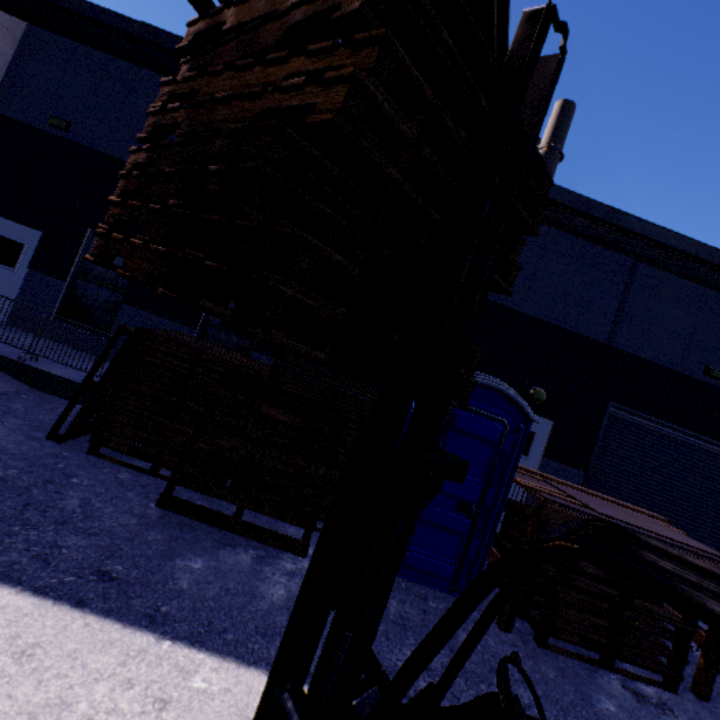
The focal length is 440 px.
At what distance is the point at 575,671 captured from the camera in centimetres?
547

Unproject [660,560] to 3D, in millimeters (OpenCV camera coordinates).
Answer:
(1134, 745, 1706)

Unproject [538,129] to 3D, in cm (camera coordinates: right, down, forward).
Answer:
(101, -131, 239)

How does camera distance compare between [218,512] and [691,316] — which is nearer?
[218,512]

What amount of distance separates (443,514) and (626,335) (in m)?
9.06

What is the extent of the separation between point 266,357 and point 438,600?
726 centimetres

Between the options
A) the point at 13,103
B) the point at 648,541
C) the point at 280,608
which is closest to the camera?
the point at 648,541

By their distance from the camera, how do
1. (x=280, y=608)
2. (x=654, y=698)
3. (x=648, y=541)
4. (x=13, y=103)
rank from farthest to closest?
(x=13, y=103)
(x=654, y=698)
(x=280, y=608)
(x=648, y=541)

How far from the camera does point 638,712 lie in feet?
16.7

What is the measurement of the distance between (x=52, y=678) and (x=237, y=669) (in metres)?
1.24

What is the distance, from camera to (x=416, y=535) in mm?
6109

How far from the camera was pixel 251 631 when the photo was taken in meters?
4.04

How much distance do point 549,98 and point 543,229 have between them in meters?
10.5

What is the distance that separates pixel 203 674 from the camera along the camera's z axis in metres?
3.41

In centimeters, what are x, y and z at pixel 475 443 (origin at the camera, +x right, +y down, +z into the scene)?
(159, 112, 614)

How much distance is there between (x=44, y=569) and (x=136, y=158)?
11.3 ft

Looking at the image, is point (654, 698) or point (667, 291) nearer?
point (654, 698)

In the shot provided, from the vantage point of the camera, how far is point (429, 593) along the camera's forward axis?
19.9ft

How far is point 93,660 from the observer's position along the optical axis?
317 centimetres

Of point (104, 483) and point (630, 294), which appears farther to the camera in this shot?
point (630, 294)

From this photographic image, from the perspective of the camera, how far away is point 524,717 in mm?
1773

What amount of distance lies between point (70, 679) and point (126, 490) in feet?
9.86

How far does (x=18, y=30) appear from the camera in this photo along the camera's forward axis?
10810mm
